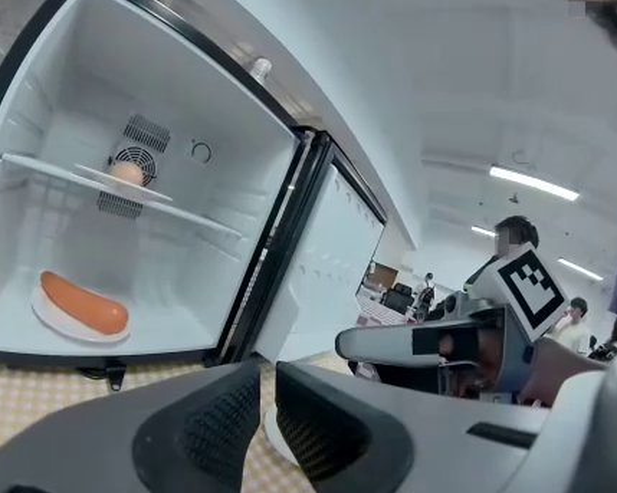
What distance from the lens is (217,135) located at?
1.364ft

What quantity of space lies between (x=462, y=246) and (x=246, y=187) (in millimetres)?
6174

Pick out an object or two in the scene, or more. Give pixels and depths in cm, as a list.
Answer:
- sausage (85, 305): 20.1 cm
- shelf plate (145, 193): 21.8 cm

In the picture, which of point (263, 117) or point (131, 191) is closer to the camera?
point (131, 191)

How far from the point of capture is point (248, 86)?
261 millimetres

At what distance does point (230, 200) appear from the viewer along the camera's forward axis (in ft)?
1.37

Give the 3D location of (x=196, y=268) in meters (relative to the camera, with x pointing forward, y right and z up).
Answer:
(0.430, -0.243, -0.047)

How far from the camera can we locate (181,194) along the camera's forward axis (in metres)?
0.42

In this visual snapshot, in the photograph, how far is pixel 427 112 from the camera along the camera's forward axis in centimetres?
292.1

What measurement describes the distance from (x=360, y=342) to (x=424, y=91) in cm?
361.8

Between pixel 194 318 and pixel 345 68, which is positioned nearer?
pixel 194 318

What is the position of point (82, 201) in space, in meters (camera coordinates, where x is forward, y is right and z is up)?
(0.264, -0.403, 0.088)

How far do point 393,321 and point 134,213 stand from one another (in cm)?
178.4

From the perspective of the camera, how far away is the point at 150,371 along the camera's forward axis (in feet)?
0.89

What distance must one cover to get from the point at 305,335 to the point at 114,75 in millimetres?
678

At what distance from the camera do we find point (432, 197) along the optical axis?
16.376ft

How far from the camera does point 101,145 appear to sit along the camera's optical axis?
26.4 centimetres

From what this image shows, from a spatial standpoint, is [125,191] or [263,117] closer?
[125,191]
